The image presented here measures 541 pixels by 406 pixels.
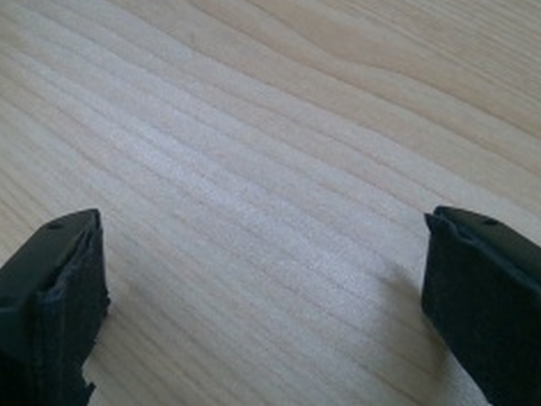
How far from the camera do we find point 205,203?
118 mm

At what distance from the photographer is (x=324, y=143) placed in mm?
129

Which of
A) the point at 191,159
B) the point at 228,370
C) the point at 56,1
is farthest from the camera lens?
the point at 56,1

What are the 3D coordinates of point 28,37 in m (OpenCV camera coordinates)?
(-0.071, -0.048, 0.140)

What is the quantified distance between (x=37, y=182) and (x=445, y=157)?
102mm

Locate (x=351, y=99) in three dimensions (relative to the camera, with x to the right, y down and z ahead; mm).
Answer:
(21, -28, 136)

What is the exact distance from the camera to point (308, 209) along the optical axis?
4.70 inches

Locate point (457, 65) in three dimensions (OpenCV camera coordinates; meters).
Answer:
(0.052, -0.039, 0.145)

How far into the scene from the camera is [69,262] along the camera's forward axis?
0.231 ft

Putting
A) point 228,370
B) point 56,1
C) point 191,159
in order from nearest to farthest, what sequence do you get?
point 228,370
point 191,159
point 56,1

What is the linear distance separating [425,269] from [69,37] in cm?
11.5

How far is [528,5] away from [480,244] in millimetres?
112

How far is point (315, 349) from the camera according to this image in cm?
10.4

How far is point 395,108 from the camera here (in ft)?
0.446

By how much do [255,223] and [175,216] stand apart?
0.019 m

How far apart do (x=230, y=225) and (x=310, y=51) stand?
0.060 meters

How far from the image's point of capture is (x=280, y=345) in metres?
0.104

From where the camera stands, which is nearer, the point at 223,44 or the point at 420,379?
the point at 420,379

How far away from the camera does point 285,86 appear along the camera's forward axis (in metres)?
0.137

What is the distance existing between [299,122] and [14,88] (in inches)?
3.07

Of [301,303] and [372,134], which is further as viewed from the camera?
[372,134]

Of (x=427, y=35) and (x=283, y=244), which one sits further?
(x=427, y=35)

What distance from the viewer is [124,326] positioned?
10.2cm
